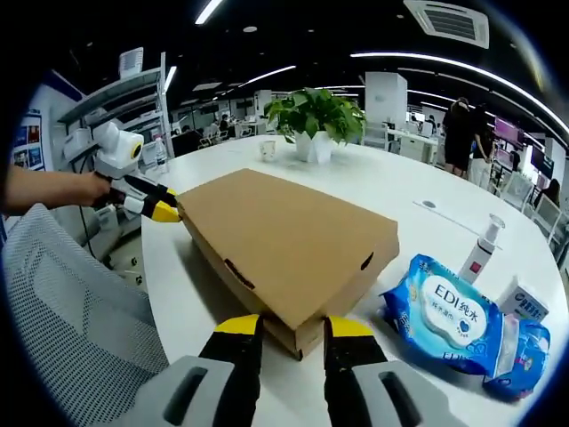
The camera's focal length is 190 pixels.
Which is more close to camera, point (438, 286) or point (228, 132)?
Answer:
point (438, 286)
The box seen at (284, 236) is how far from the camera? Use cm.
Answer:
15.6
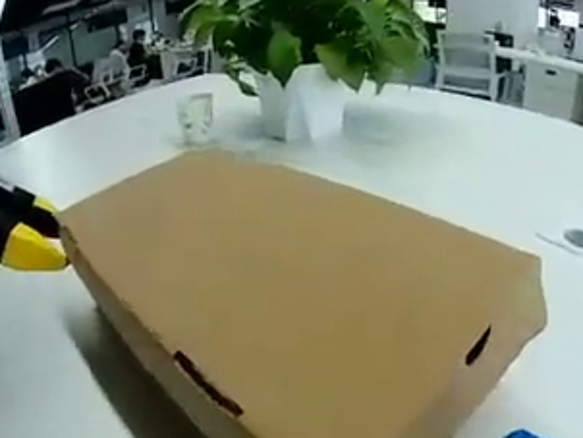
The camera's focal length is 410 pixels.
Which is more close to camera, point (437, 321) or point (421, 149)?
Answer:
point (437, 321)
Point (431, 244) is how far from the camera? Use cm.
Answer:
17.7
